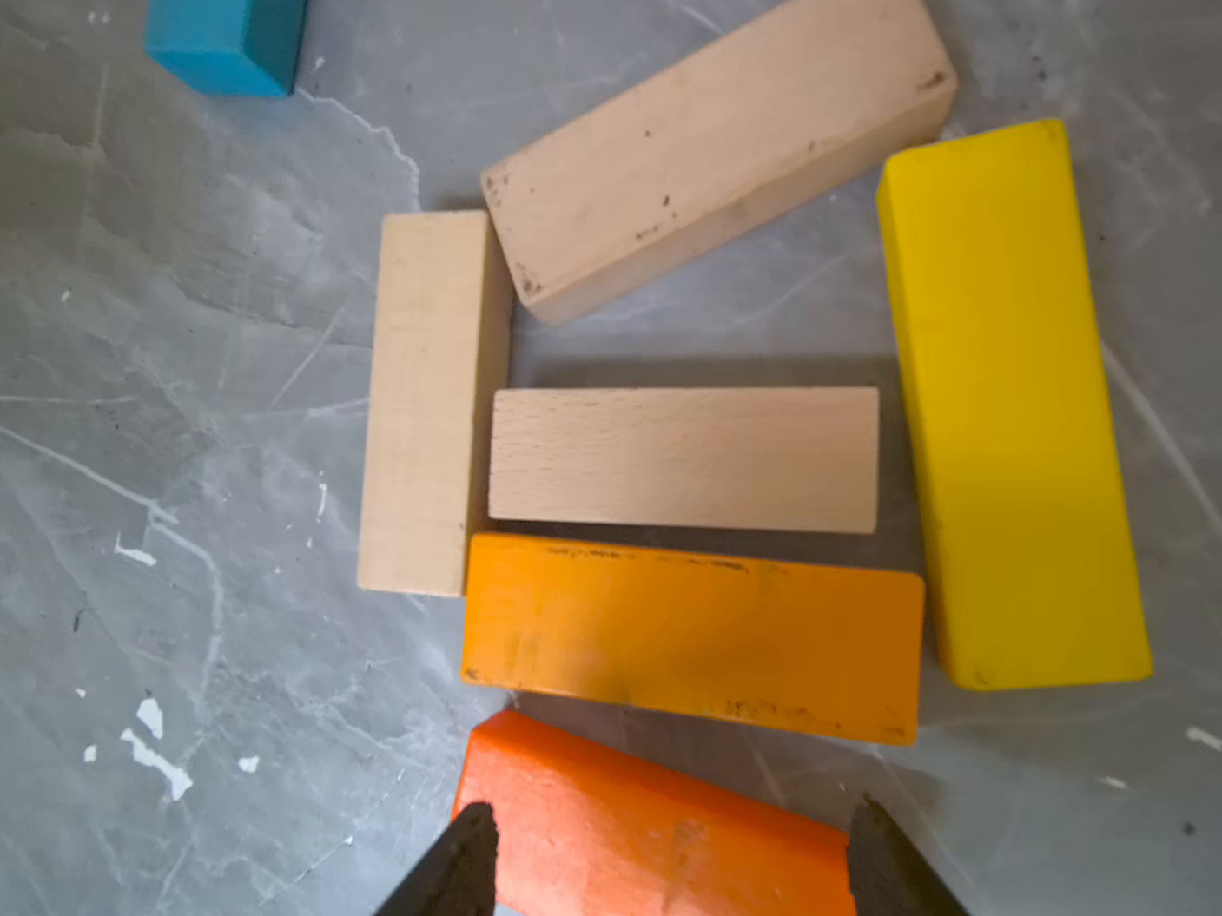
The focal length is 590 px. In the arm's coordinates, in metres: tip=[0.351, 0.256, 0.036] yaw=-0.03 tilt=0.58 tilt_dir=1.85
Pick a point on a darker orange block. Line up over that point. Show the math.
Darker orange block: at (665, 862)
Where the gripper would land: (678, 800)
Offset right in the picture ≈ -0.002 m
Offset up in the picture ≈ -0.010 m
Picture right, in the arm's axes = (cos(yaw), sin(yaw)) = (cos(-0.03), sin(-0.03)) = (1.000, -0.030)
Picture up, in the arm's axes = (-sin(yaw), cos(yaw)) = (0.030, 1.000)
Move = offset right * picture right + offset up * picture up = -0.002 * (1.000, -0.030) + (-0.010) * (0.030, 1.000) = (-0.002, -0.010) m
Goal = tip + move = (0.351, 0.256) + (-0.002, -0.010) = (0.349, 0.246) m
Length of the move = sqrt((-0.002)^2 + (-0.010)^2) = 0.010 m
Already lined up (within 0.02 m)? 0.010 < 0.02, so yes
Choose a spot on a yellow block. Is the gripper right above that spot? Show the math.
Yellow block: at (1007, 402)
Where the gripper would land: (678, 800)
Offset right in the picture ≈ 0.058 m
Offset up in the picture ≈ 0.068 m
Picture right, in the arm's axes = (cos(yaw), sin(yaw)) = (cos(-0.03), sin(-0.03)) = (1.000, -0.030)
Picture up, in the arm's axes = (-sin(yaw), cos(yaw)) = (0.030, 1.000)
Move = offset right * picture right + offset up * picture up = 0.058 * (1.000, -0.030) + 0.068 * (0.030, 1.000) = (0.060, 0.066) m
Goal = tip + move = (0.351, 0.256) + (0.060, 0.066) = (0.411, 0.322) m
Length of the move = sqrt(0.060^2 + 0.066^2) = 0.089 m
Lined up (within 0.02 m)? 0.089 >= 0.02, so no
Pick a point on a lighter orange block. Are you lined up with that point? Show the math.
Lighter orange block: at (694, 639)
Where the gripper would land: (678, 800)
Offset right in the picture ≈ 0.003 m
Offset up in the picture ≈ 0.027 m
Picture right, in the arm's axes = (cos(yaw), sin(yaw)) = (cos(-0.03), sin(-0.03)) = (1.000, -0.030)
Picture up, in the arm's axes = (-sin(yaw), cos(yaw)) = (0.030, 1.000)
Move = offset right * picture right + offset up * picture up = 0.003 * (1.000, -0.030) + 0.027 * (0.030, 1.000) = (0.004, 0.027) m
Goal = tip + move = (0.351, 0.256) + (0.004, 0.027) = (0.355, 0.283) m
Length of the move = sqrt(0.004^2 + 0.027^2) = 0.027 m
Lined up (within 0.02 m)? 0.027 >= 0.02, so no
